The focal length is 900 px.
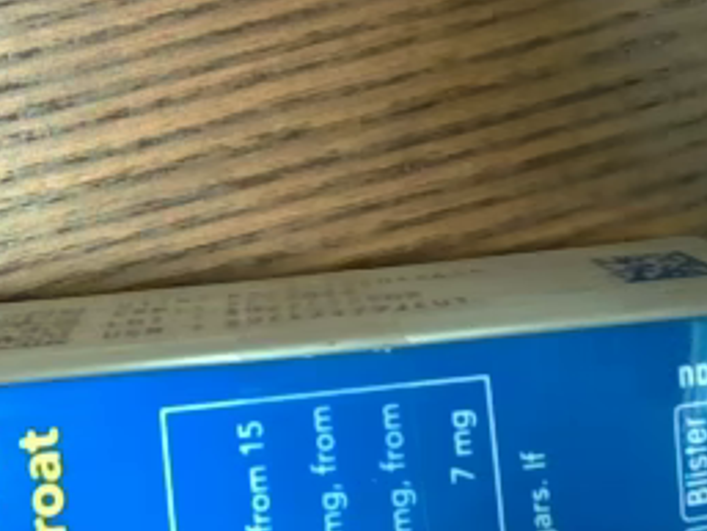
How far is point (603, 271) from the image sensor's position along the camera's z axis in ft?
0.264

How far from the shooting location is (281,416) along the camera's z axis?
6.3 centimetres

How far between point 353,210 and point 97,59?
0.029m

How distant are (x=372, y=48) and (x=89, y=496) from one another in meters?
0.050

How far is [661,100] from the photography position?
0.092m

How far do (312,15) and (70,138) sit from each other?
0.026 m

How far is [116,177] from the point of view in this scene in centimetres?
9.0

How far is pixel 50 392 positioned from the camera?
62mm

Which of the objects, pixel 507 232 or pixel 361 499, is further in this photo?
pixel 507 232

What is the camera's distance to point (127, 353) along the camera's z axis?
2.58 inches

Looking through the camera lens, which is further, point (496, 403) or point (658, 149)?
point (658, 149)

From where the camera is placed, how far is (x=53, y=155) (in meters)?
0.088

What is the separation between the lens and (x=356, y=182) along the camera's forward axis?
0.300 feet

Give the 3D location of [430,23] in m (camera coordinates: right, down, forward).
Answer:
(0.008, -0.023, 0.088)

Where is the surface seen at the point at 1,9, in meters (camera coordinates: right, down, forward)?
(-0.033, -0.024, 0.085)

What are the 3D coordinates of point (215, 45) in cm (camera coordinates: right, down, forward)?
(-1.3, -2.1, 8.7)

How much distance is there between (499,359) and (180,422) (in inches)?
0.91

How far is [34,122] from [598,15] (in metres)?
0.056

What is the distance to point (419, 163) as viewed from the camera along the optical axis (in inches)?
3.59
